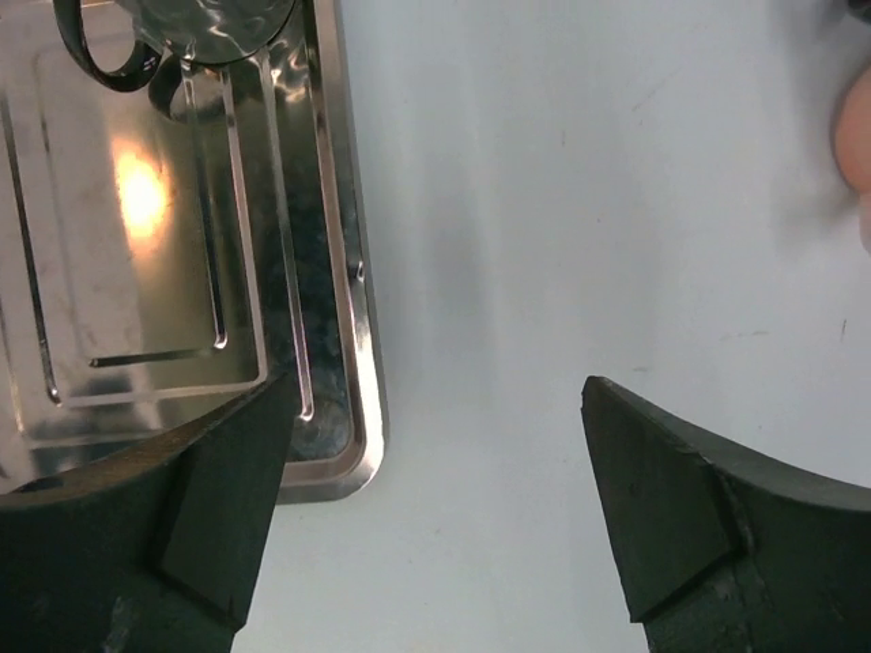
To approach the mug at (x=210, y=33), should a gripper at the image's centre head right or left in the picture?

Left

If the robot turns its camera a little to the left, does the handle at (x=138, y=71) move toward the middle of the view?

Yes

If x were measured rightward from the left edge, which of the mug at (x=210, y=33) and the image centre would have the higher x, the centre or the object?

The centre

